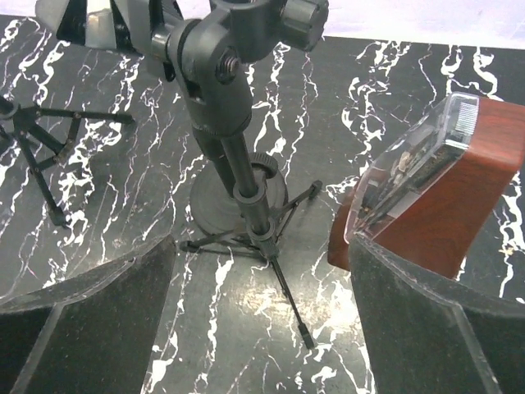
The lateral shift required before the jaws line up with the stand at (25, 118) is 245 mm to the left.
The remaining forward travel before the fingers are even with the stand at (25, 118) is 196 mm.
